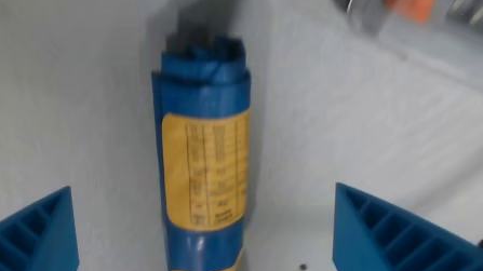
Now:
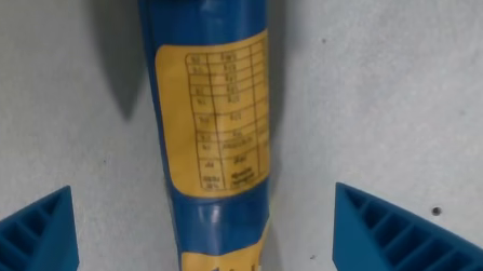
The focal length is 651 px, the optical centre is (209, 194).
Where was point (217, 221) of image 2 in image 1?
[201, 249]
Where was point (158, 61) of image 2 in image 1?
[164, 124]
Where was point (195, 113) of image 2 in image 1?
[190, 167]
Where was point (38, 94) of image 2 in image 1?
[66, 138]
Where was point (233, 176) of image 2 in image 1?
[216, 216]
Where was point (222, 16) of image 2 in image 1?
[215, 100]
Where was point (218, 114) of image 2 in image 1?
[208, 170]
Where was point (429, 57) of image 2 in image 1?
[375, 131]
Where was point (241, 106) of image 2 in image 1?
[226, 164]
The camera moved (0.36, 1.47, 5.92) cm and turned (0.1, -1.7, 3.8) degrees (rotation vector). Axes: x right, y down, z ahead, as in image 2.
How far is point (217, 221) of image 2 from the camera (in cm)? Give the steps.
Same point in image 1: (201, 249)
Lens distortion: small
With the camera's turn undone = (201, 249) rotated by (-0.1, 1.7, -3.8) degrees = (224, 250)
Parallax in y = 250 − 221 = 29 px
Pixels from centre = 250 − 194 = 56 px
Depth = (focal length × move down − pixels from centre × move ahead) / parallax = (651 × 1.47 − 56 × 5.92) / 29 = (956.97 − 331.52) / 29 = 625.45 / 29 = 21.6 cm
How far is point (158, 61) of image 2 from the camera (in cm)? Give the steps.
Same point in image 1: (164, 124)
Lens distortion: small
With the camera's turn undone = (164, 124) rotated by (-0.1, 1.7, -3.8) degrees = (179, 128)
Parallax in y = 128 − 61 = 67 px
Pixels from centre = 128 − 194 = -66 px
Depth = (focal length × move down − pixels from centre × move ahead) / parallax = (651 × 1.47 − (-66) × 5.92) / 67 = (956.97 − (-390.72)) / 67 = 1347.69 / 67 = 20.1 cm
